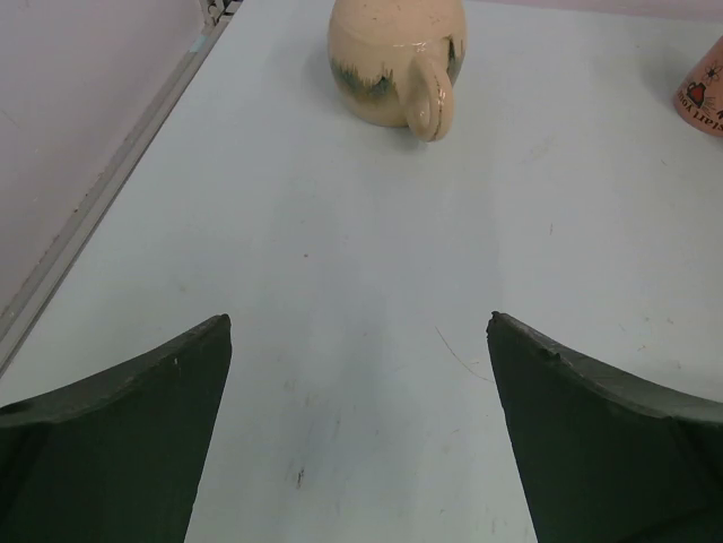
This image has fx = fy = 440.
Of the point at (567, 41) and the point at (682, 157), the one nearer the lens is the point at (682, 157).
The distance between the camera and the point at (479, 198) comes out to 30 centimetres.
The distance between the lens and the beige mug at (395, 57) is 29 centimetres.
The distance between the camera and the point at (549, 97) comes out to 36 centimetres.
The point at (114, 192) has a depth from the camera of 31 centimetres.
